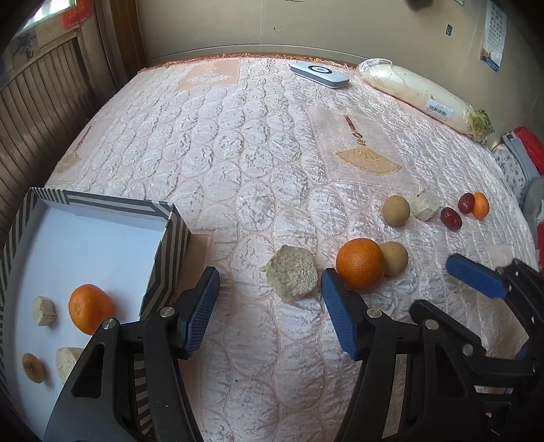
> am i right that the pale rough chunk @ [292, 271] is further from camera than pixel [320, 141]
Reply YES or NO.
NO
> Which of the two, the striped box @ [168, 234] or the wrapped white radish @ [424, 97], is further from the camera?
The wrapped white radish
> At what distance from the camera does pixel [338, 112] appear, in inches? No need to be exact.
9 in
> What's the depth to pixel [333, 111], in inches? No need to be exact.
9 in
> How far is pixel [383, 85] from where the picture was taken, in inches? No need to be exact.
11 in
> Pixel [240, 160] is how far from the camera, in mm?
177 mm
